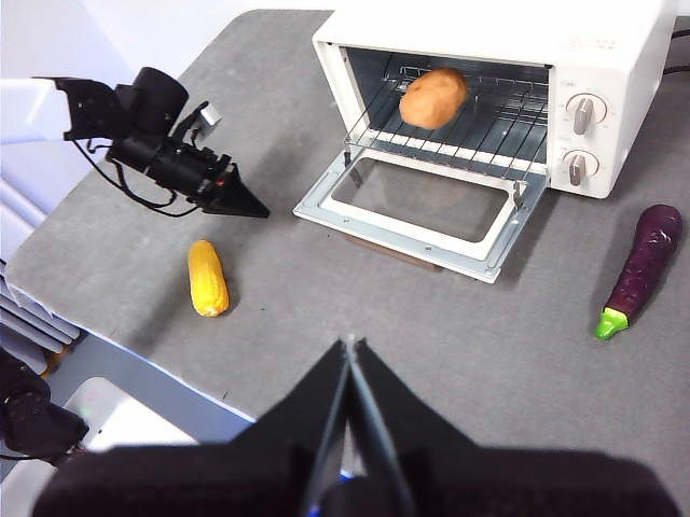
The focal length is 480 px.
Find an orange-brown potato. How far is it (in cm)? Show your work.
Position in the image: (435, 96)
Edge pixels: (415, 124), (452, 69)
Size in the image = √((452 − 415)² + (124 − 69)²) = 66 px
True size ≈ 7.6 cm
Depth = focal length × true size / size in the image = 480 × 7.6 / 66 = 55.3 cm
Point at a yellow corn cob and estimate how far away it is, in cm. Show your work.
Position in the image: (207, 282)
Edge pixels: (190, 281), (222, 275)
Size in the image = √((222 − 190)² + (281 − 275)²) = 33 px
True size ≈ 4.2 cm
Depth = focal length × true size / size in the image = 480 × 4.2 / 33 = 61.1 cm
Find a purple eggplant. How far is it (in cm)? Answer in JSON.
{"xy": [660, 225], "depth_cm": 50.8}
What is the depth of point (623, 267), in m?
0.509
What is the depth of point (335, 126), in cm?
81.4
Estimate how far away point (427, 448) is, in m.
0.075
